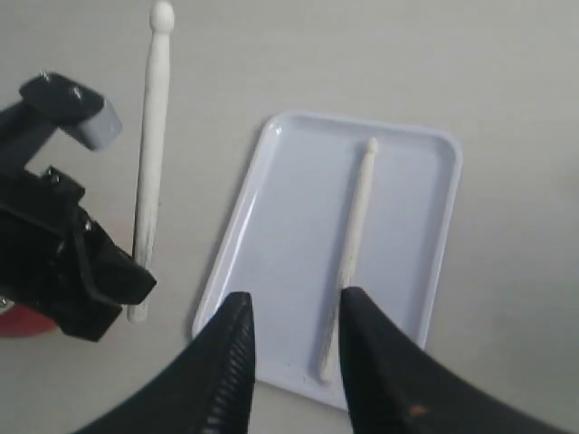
Query: how far apart pixel (543, 372) and pixel (493, 191)
I need it in metres. Digits only.
Result: 0.151
Query: How much extra distance from the camera does pixel (493, 191) have compared with pixel (501, 415), in metres? Digits only.
Result: 0.336
Query: I need to know: is pixel (575, 69) nearer the camera than pixel (245, 50) is? Reply YES or NO.
Result: YES
Query: is pixel (471, 28) more distant from the lens than pixel (543, 372)
Reply YES or NO.
Result: YES
Query: What is the depth value of pixel (348, 92), in metres? Digits only.
Result: 0.468
Query: Can you estimate how far pixel (575, 69) is from pixel (245, 50), in metres? Digits only.
Result: 0.338
